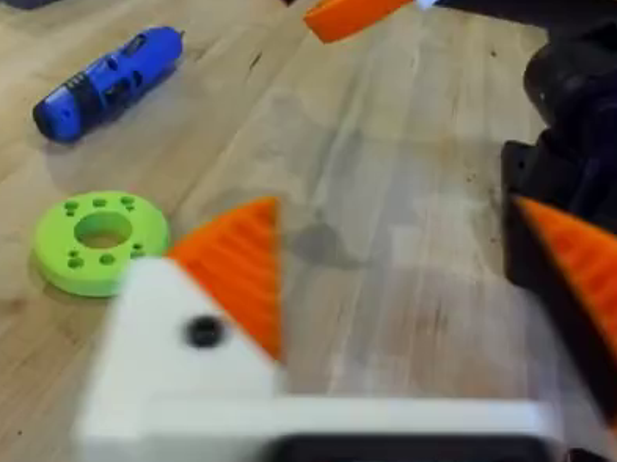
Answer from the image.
Wider than 12 cm? I mean the fat bright blue screwdriver. (yes/no) No
distance from camera to the fat bright blue screwdriver? About 52.3 cm
